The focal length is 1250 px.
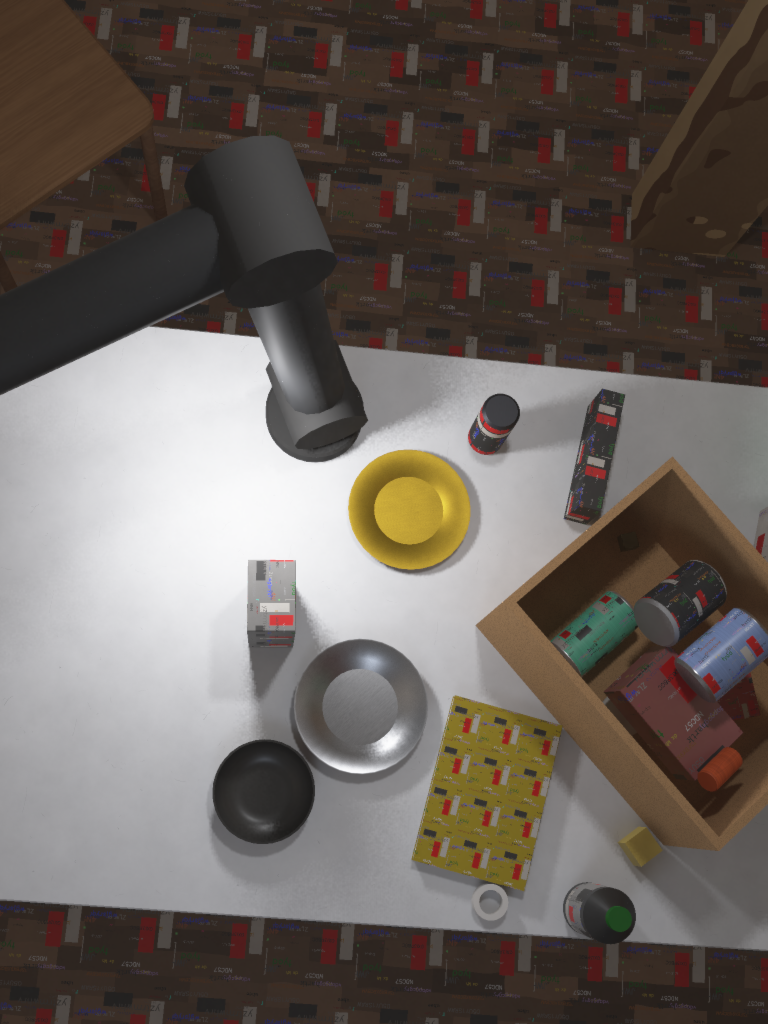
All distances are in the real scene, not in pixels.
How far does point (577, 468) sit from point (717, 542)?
0.25 m

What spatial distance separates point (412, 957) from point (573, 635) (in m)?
1.12

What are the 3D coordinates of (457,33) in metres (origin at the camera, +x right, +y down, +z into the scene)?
(0.179, -1.164, 3.047)

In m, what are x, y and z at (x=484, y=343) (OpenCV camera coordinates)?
(0.230, -0.386, 2.872)

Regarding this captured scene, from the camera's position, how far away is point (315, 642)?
1.76 m

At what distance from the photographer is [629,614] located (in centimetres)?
174.2

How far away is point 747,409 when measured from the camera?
1.90 meters

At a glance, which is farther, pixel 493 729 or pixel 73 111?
pixel 73 111

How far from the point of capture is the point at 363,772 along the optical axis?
5.592 feet

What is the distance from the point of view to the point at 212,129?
293.1 cm

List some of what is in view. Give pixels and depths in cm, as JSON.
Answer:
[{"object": "book", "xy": [487, 793], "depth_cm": 171.7}, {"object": "box", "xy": [271, 603], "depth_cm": 159.5}]

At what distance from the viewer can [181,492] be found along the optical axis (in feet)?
5.88

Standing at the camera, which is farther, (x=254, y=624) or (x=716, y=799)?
(x=716, y=799)

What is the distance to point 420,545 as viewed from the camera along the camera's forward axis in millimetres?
1801

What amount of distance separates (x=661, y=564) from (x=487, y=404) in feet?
1.19

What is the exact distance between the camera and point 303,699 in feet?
5.66

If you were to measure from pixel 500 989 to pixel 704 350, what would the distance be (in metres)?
1.49

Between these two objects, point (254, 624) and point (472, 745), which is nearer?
point (254, 624)
